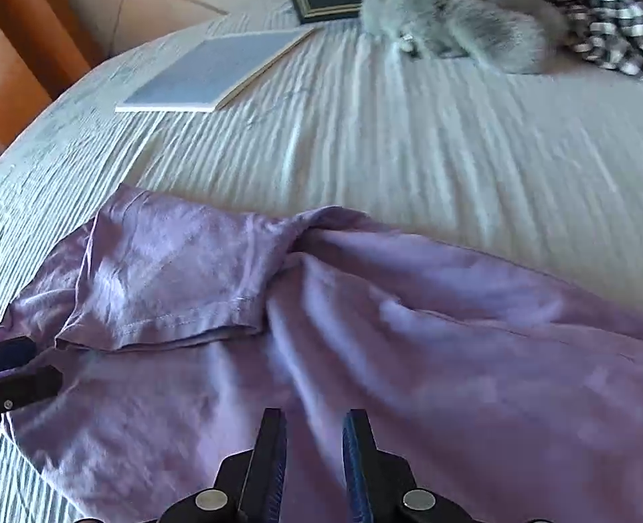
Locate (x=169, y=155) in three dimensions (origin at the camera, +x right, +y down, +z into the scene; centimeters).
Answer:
(-12.7, -9.2, 32.7)

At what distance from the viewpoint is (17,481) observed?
0.587ft

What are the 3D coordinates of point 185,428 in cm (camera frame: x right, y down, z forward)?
(-6.2, 7.5, 17.0)

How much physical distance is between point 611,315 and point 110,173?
39.5 centimetres

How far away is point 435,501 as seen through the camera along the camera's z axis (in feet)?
0.233

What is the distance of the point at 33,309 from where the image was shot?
0.239 meters

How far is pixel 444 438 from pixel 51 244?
343 millimetres

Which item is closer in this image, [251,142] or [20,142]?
[251,142]

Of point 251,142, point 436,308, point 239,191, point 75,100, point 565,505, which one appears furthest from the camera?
point 75,100

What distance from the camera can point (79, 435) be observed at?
0.585 ft

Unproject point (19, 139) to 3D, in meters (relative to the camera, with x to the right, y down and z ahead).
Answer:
(-0.539, -0.242, 0.579)

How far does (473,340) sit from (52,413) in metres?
0.225

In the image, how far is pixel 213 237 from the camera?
8.53 inches

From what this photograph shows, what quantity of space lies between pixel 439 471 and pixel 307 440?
0.053 metres

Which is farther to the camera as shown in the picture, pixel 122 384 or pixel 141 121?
pixel 141 121

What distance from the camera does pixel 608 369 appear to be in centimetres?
12.7

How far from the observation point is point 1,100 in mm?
759

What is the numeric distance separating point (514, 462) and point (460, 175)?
0.158 metres

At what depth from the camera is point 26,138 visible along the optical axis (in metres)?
0.557

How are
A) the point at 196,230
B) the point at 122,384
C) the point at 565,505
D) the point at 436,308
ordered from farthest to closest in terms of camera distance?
the point at 196,230 → the point at 122,384 → the point at 436,308 → the point at 565,505

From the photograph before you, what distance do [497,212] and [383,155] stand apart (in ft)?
0.270

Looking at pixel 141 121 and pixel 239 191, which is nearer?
pixel 239 191

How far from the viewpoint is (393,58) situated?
327mm
